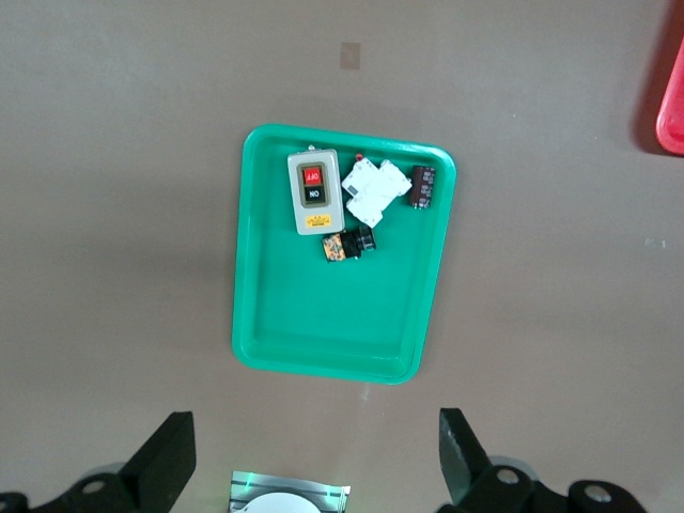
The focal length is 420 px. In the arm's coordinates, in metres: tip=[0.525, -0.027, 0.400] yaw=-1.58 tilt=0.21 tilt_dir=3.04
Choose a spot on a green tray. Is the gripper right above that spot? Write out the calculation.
Green tray: pixel (332, 310)
Spot straight below the gripper: (342, 225)
Error right in the image ≈ -0.017 m
Error up in the image ≈ -0.132 m
Image right, in the arm's axes = (cos(yaw), sin(yaw)) = (cos(-1.58), sin(-1.58)) = (-0.009, -1.000)
Image up, in the arm's axes = (-sin(yaw), cos(yaw)) = (1.000, -0.009)
Move = error right · image right + error up · image up = -0.017 · (-0.009, -1.000) + (-0.132) · (1.000, -0.009) = (-0.132, 0.018) m
Goal = tip + move = (0.525, -0.027) + (-0.132, 0.018) = (0.393, -0.009) m
Length of the move = √((-0.132)² + 0.018²) = 0.133 m
Lined up (within 0.02 m)? 0.133 ≥ 0.02, so no
